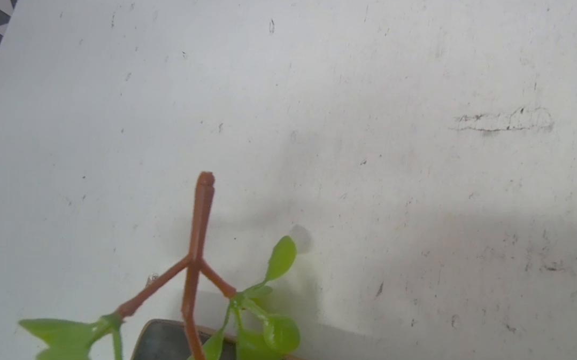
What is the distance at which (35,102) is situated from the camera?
37.4 cm

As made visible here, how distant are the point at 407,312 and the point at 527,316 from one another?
45 millimetres

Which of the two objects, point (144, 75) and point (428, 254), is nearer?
point (428, 254)

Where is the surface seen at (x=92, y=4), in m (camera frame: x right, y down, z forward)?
(-0.170, -0.144, 0.377)

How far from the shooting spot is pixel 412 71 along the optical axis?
17.9 cm

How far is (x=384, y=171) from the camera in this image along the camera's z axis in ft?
0.550

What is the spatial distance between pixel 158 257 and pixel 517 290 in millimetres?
194

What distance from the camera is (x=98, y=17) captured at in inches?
14.21

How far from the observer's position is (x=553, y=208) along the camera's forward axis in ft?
0.406

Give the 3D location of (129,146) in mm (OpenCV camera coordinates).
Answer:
(-107, -19, 276)

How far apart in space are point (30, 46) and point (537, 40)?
1.511ft

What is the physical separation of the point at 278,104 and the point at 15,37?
38.0 cm

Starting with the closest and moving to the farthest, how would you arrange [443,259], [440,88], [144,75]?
[443,259] < [440,88] < [144,75]

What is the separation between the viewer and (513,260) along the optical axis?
125 millimetres

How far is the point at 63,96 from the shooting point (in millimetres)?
348

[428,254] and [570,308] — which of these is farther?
[428,254]

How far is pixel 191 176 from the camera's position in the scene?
235 mm

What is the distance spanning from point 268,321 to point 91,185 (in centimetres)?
19.3

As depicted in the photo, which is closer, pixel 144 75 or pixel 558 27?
pixel 558 27

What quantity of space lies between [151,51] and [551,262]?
0.958ft

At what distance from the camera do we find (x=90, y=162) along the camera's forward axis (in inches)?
11.58

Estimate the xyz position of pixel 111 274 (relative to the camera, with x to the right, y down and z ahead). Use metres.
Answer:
(-0.108, 0.058, 0.243)

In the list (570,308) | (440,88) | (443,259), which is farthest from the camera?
(440,88)
